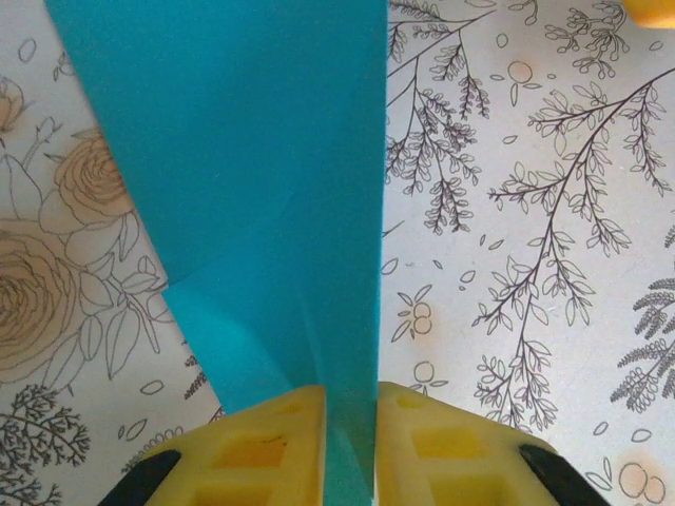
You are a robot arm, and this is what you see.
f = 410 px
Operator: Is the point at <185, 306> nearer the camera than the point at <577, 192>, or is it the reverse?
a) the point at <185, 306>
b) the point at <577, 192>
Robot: a
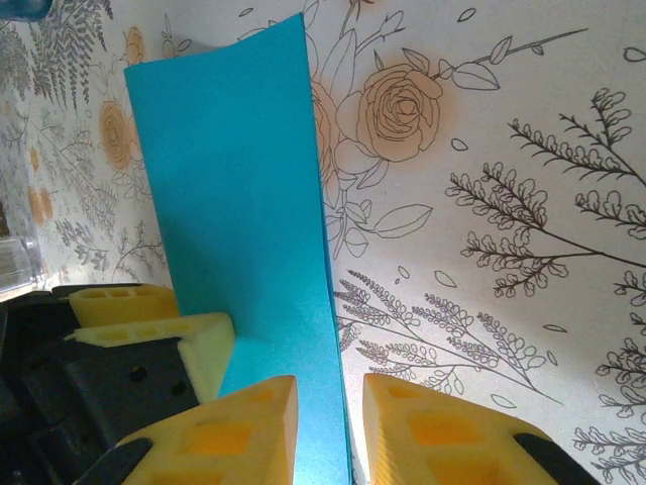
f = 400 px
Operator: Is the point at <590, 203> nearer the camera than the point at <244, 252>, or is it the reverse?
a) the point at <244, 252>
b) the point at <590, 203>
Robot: b
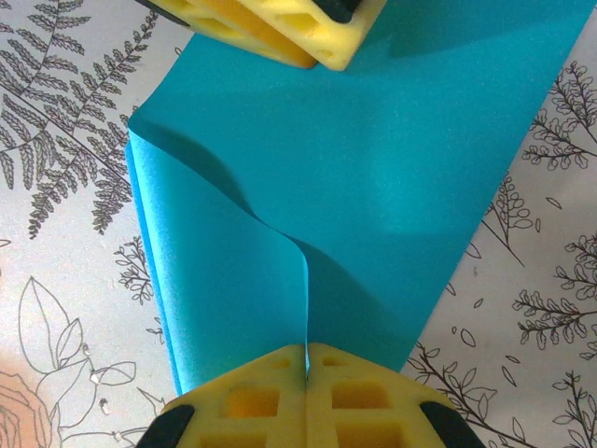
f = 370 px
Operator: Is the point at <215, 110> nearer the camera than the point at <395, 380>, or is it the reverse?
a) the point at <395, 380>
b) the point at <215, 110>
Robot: a
